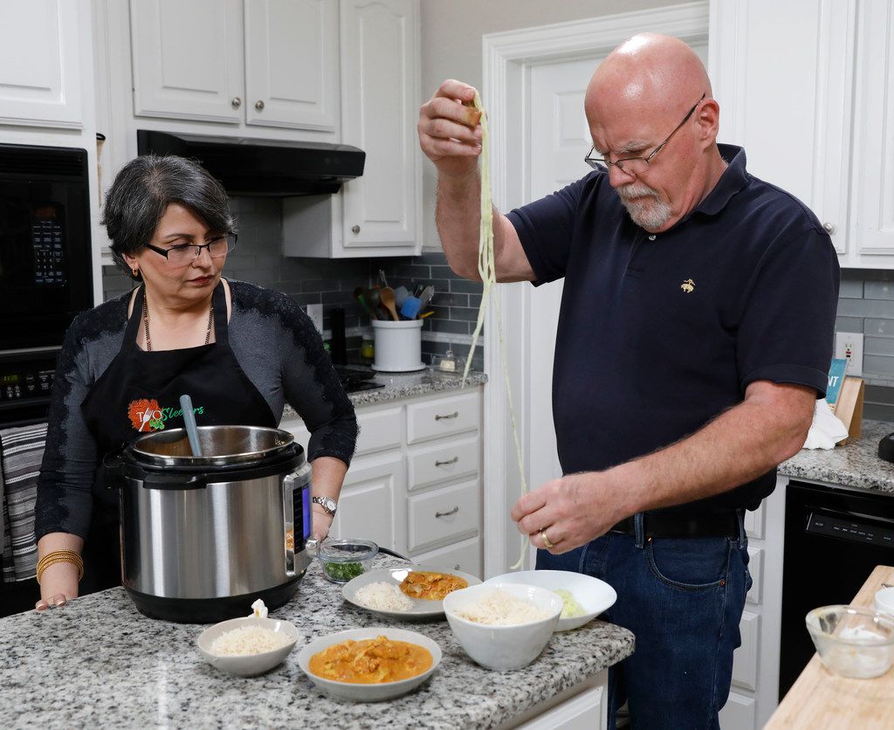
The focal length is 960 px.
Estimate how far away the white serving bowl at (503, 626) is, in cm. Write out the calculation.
Edge pixels: (443, 608), (562, 608)
Actual size: about 15.7 cm
Size in the image = 562 - 443 = 119 px
Depth = focal length * actual size / size in the image = 960 * 15.7 / 119 = 126.7 cm
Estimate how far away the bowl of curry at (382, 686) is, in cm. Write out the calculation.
Edge pixels: (297, 663), (440, 663)
Actual size: about 18.6 cm
Size in the image = 440 - 297 = 143 px
Depth = focal length * actual size / size in the image = 960 * 18.6 / 143 = 124.9 cm
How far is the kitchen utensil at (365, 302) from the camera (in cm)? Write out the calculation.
Edge pixels: (364, 287), (371, 319)
Actual size: about 14.3 cm
Size in the image = sqrt((371 - 364)^2 + (319 - 287)^2) = 33 px
Depth = focal length * actual size / size in the image = 960 * 14.3 / 33 = 416.0 cm
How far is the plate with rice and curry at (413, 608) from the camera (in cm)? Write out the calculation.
Edge pixels: (347, 582), (480, 582)
Actual size: about 21.0 cm
Size in the image = 480 - 347 = 133 px
Depth = focal length * actual size / size in the image = 960 * 21.0 / 133 = 151.6 cm
